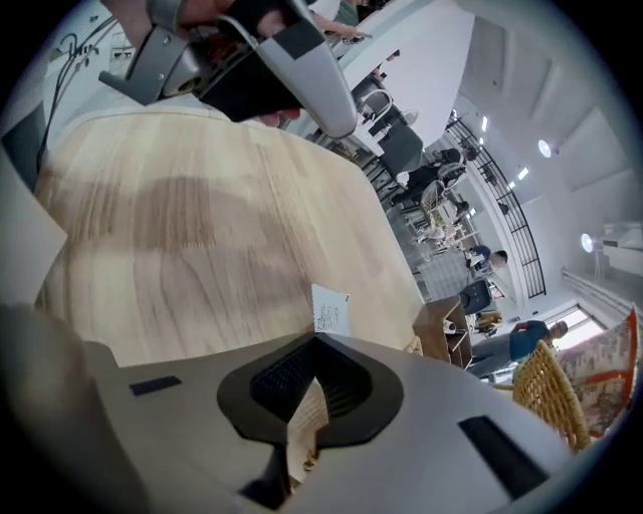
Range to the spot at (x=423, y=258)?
Close to 252.5 cm.
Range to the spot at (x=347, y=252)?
Close to 25.0 cm.
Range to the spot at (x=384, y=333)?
Close to 23.3 cm.
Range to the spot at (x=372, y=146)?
Close to 89.3 cm.
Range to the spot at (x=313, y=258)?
Close to 19.8 cm.
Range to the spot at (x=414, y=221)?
Close to 242.2 cm.
